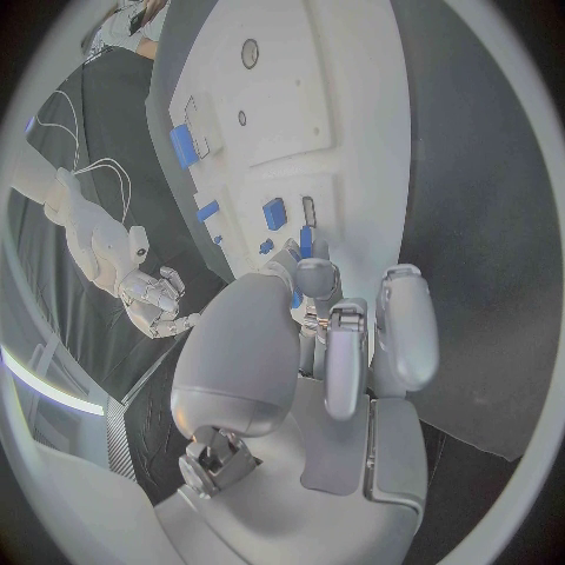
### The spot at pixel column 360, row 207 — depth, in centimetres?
10.5 centimetres

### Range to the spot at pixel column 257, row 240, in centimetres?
24.4 centimetres

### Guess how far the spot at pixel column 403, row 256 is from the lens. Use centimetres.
10.2 centimetres

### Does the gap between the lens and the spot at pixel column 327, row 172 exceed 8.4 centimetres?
Yes

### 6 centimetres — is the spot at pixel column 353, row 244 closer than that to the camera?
No

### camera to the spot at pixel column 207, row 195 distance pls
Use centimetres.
25.9 centimetres

